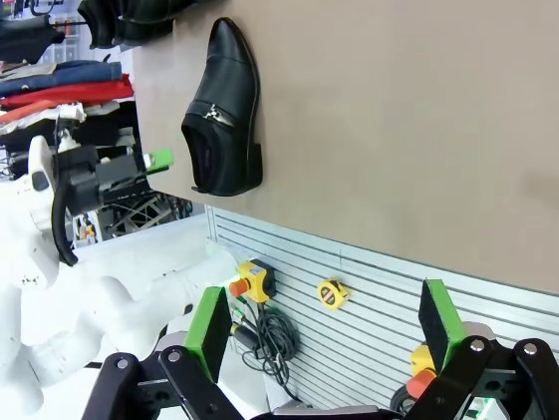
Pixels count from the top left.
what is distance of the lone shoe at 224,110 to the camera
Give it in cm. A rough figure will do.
Approximately 49 centimetres.
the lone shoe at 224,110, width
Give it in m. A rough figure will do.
Approximately 0.10 metres.
